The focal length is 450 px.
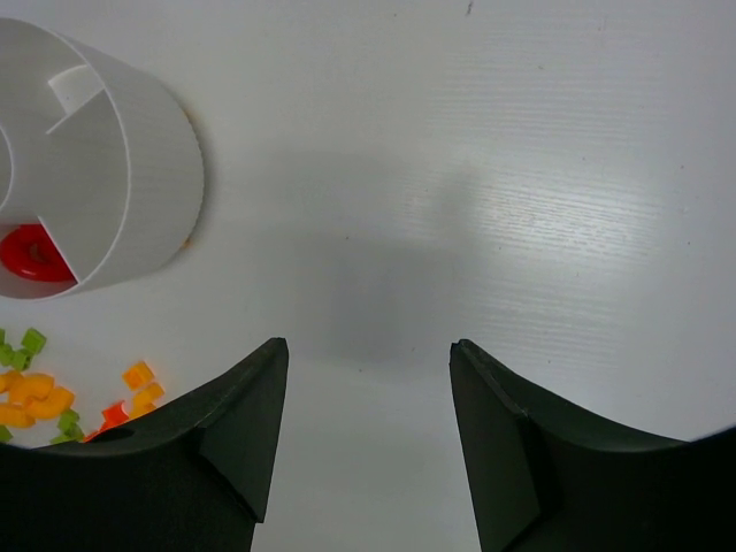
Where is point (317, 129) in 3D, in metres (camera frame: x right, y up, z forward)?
(-0.039, 0.101, 0.301)

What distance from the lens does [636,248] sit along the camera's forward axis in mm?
280

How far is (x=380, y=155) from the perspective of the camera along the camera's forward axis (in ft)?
0.974

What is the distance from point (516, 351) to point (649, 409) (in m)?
0.093

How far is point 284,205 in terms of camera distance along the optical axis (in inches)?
12.31

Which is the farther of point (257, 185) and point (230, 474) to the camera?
point (257, 185)

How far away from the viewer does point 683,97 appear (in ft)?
0.861

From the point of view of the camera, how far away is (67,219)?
0.251 metres

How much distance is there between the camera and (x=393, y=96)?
0.950 ft

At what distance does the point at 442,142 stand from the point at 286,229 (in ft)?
0.393

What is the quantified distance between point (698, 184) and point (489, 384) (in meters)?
0.249

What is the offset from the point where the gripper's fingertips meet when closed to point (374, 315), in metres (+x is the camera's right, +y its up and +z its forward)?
(0.001, -0.002, 0.166)

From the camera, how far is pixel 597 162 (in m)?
0.276

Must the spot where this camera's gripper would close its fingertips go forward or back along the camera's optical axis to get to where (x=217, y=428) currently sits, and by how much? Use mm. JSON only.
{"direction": "back", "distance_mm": 67}

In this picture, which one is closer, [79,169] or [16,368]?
[79,169]

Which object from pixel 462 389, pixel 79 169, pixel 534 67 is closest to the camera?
pixel 462 389

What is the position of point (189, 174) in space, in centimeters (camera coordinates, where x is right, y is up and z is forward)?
(-11.7, 6.7, 28.1)

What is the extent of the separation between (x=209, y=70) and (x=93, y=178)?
0.355 feet

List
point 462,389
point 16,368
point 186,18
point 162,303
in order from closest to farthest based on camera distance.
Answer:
point 462,389 < point 186,18 < point 162,303 < point 16,368

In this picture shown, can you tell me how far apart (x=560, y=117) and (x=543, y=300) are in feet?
0.375

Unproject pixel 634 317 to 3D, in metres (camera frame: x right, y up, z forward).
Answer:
(0.164, -0.023, 0.286)

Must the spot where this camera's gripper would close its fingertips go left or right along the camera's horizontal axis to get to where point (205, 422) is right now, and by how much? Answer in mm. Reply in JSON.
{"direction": "left", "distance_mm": 28}

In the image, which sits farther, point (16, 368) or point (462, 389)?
point (16, 368)

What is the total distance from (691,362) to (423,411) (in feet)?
0.575

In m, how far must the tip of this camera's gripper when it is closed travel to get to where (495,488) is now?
0.063

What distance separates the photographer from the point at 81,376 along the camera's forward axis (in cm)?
36.4

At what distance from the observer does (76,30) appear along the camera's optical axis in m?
0.318
